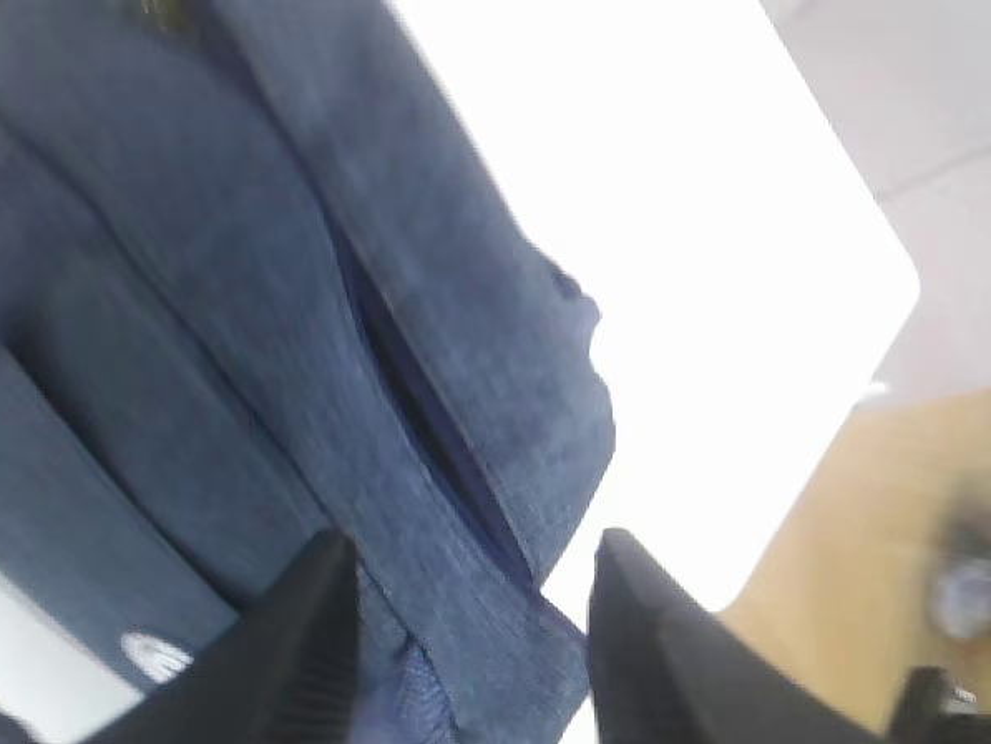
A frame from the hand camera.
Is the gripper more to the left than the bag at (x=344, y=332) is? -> No.
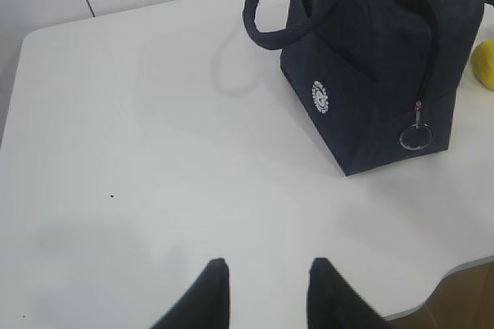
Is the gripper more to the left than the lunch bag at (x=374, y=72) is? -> Yes.
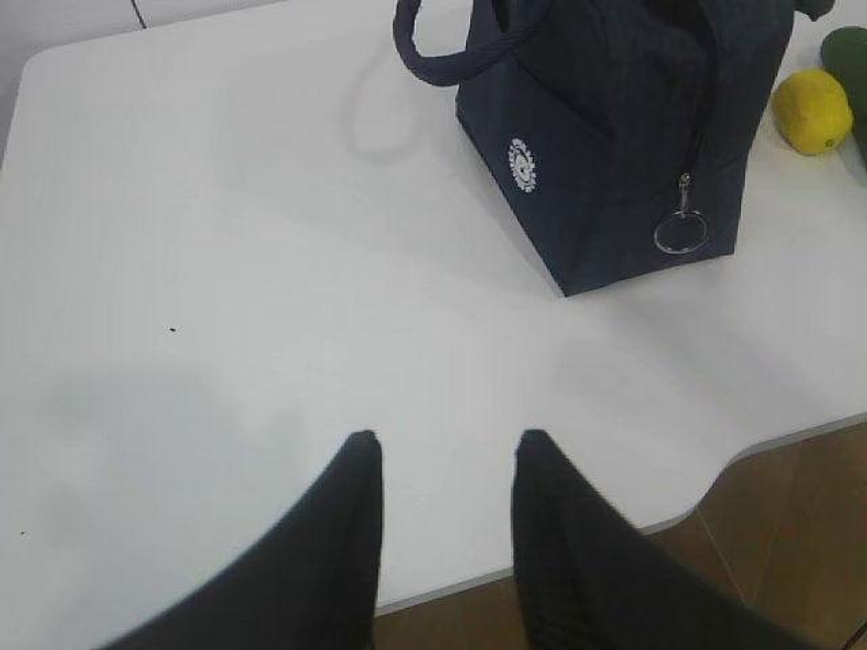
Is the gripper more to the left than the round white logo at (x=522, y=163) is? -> Yes.
